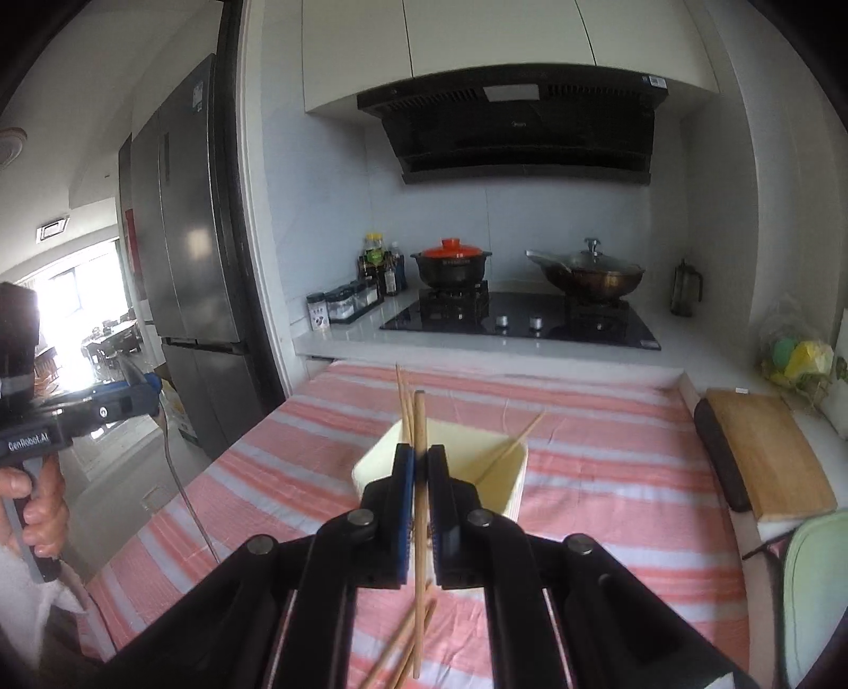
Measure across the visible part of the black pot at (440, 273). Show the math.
Real span ≈ 19.7 cm
Edge pixels: (418, 271), (484, 269)
Apparent span = √((484 − 418)² + (271 − 269)²) = 66 px
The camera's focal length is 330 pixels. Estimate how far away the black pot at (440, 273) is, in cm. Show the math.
Depth = focal length × real span / apparent span = 330 × 19.7 / 66 = 98.5 cm
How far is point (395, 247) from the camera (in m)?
1.223
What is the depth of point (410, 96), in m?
0.673
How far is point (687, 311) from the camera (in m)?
0.809
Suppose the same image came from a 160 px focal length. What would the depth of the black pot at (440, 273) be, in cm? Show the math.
Depth = focal length × real span / apparent span = 160 × 19.7 / 66 = 47.8 cm
